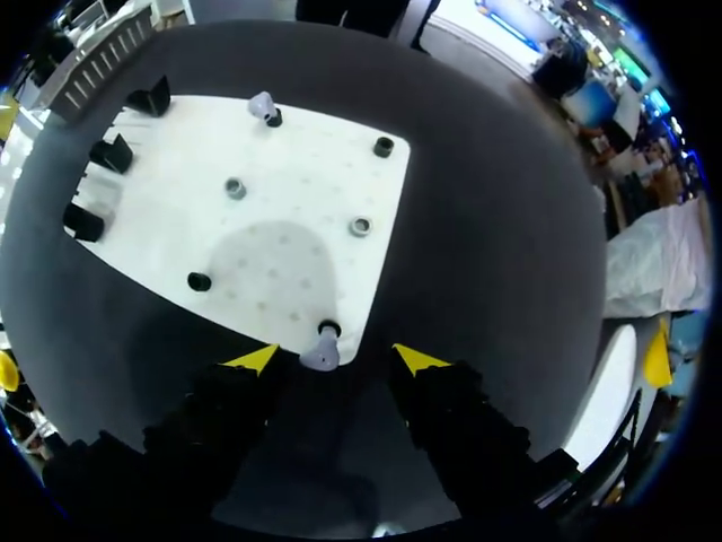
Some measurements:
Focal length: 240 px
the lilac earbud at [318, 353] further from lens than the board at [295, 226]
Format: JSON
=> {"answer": false}
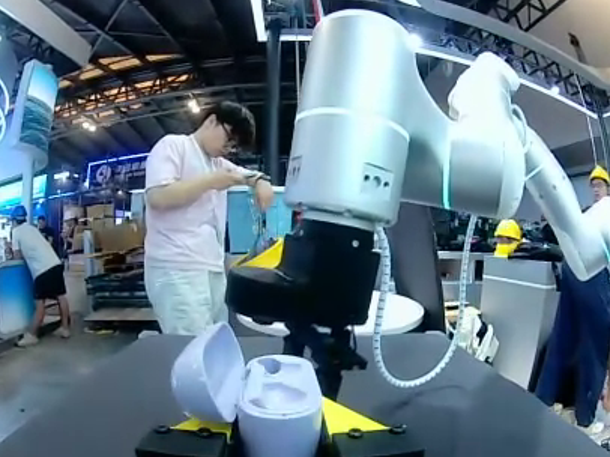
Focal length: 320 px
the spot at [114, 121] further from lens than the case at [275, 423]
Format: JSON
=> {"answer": true}
